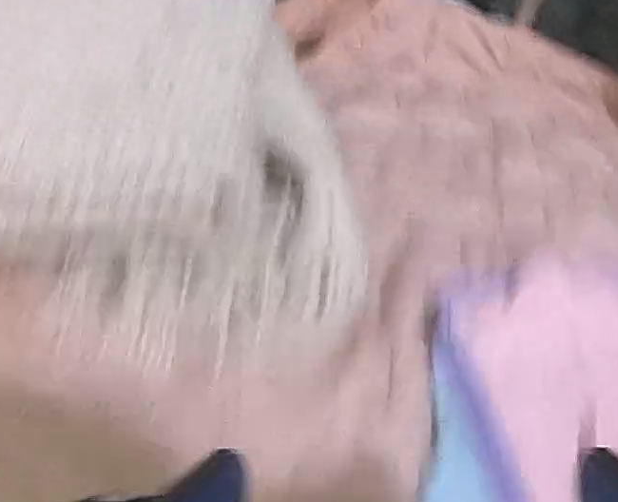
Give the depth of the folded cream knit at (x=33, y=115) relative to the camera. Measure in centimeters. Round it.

28 cm.

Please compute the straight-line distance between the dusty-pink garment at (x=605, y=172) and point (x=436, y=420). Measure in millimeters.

354 mm.

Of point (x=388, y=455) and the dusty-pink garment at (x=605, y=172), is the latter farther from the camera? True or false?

True.

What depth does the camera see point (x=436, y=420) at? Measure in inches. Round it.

11 in.

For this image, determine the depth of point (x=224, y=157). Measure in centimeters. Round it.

29 cm.

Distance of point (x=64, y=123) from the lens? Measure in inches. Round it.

11 in.

